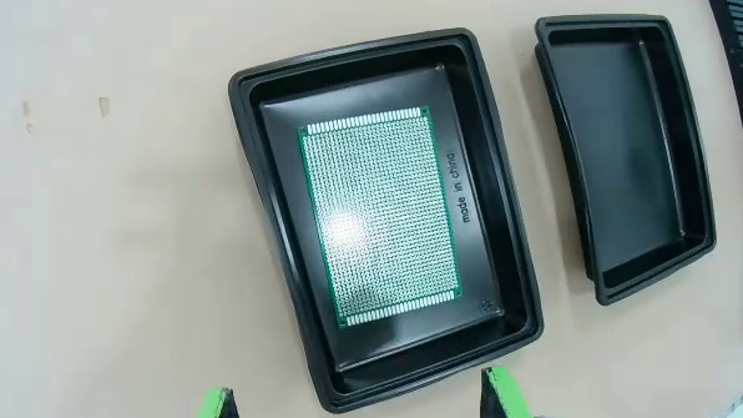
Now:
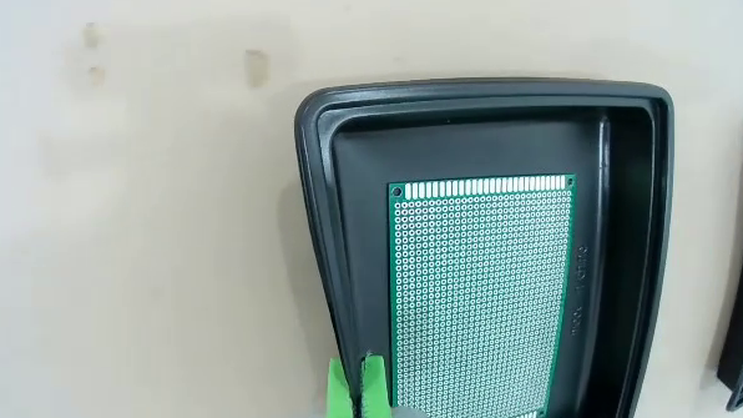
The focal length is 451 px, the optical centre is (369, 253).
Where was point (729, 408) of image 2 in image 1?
[601, 299]
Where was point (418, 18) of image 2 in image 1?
[176, 58]
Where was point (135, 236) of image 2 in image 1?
[49, 216]
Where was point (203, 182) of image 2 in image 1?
[79, 179]
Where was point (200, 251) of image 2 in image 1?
[81, 218]
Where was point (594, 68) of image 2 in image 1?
[307, 45]
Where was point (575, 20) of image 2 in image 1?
[285, 21]
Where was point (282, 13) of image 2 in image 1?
[105, 79]
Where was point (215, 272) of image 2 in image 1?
[90, 229]
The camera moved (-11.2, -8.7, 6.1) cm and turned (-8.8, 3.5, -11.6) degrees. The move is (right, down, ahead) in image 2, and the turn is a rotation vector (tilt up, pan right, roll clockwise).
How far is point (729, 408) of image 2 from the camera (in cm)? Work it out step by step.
Same point in image 1: (601, 299)
Lens distortion: too large to triangulate
Depth by eye ~ 21.5 cm
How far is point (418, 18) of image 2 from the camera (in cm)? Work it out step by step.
Same point in image 1: (176, 58)
Lens distortion: too large to triangulate
Depth by eye ~ 13.7 cm
